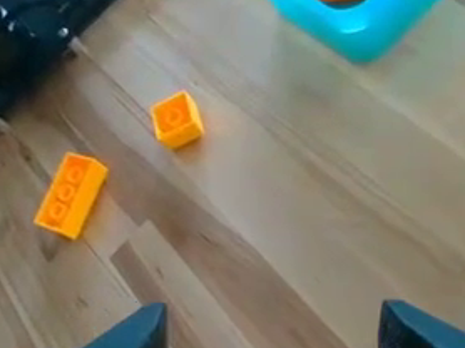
[INFO] the yellow-orange block @ [62, 213] grasp width: 37mm
[INFO] grip width for the orange block @ [174, 112]: 37mm
[INFO] depth at the orange block @ [174, 112]: 419mm
